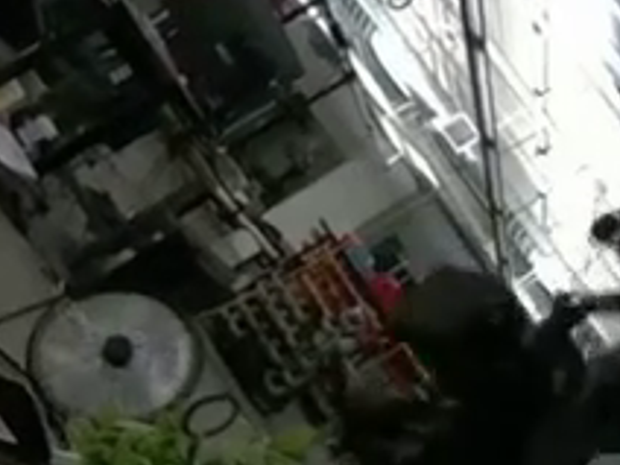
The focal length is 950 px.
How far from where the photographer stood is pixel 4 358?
2.56m

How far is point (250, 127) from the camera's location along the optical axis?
4.41 meters

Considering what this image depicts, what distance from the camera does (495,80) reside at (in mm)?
4485

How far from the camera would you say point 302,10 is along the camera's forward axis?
4592 mm

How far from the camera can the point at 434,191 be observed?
14.877 ft

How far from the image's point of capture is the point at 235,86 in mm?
4404

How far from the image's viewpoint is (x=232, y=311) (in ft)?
12.72

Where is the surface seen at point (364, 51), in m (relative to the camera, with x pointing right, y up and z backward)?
(0.270, 0.849, -4.665)

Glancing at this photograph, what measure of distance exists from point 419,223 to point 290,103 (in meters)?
0.78

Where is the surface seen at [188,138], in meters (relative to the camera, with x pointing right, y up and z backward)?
(-0.486, 0.387, -4.368)

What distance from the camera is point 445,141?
455.0 centimetres

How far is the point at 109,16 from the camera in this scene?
4270mm

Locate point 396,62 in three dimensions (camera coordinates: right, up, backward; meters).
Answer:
(0.416, 0.795, -4.619)

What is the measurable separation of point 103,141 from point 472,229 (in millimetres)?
1623
